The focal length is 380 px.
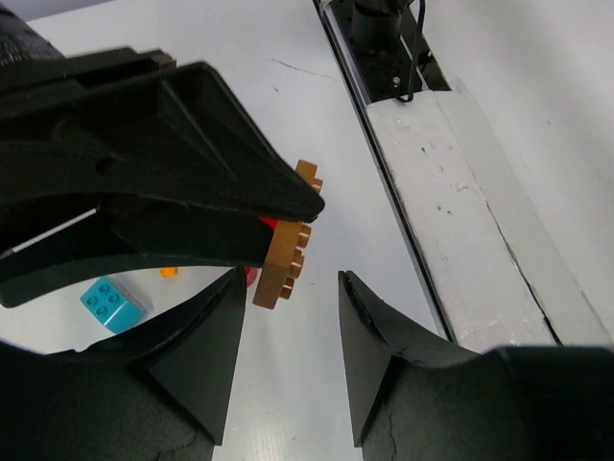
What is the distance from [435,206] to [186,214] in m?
0.317

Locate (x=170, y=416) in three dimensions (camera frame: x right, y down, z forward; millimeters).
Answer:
(-27, 36, 74)

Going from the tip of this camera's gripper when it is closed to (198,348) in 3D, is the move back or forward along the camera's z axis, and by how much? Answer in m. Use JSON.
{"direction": "back", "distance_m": 0.058}

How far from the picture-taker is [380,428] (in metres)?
0.075

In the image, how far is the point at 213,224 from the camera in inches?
6.83

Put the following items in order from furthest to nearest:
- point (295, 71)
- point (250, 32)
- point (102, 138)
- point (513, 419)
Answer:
point (250, 32)
point (295, 71)
point (102, 138)
point (513, 419)

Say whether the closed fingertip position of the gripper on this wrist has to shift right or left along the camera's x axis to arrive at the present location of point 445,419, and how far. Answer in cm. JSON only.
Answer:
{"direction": "right", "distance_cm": 2.4}

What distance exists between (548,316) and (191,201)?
38.3cm

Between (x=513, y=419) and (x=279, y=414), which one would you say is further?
(x=279, y=414)

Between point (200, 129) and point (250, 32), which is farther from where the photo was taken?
point (250, 32)

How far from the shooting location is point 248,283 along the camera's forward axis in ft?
1.325

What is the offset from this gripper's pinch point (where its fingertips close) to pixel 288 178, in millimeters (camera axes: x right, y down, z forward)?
(-1, -40, 2)

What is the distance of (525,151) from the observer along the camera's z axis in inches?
17.83

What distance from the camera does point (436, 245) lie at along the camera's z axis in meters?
0.401

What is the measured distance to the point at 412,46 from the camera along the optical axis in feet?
1.646

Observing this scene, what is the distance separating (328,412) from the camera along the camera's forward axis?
35.4 cm

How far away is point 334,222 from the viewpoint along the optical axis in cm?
42.5

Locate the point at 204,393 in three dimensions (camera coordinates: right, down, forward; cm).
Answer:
(-2.6, 4.2, 9.7)

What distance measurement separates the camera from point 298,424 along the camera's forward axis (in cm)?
35.2

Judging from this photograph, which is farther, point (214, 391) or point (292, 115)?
point (292, 115)

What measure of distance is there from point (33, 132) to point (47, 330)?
1.249ft

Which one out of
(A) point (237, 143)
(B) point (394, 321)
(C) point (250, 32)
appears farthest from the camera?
(C) point (250, 32)

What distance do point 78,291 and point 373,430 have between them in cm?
43.0

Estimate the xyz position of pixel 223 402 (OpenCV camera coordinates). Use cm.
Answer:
(-2.6, 5.4, 11.9)

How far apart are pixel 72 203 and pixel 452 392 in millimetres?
153

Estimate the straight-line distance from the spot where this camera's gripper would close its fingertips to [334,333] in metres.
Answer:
0.248

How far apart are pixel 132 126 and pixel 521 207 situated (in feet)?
1.371
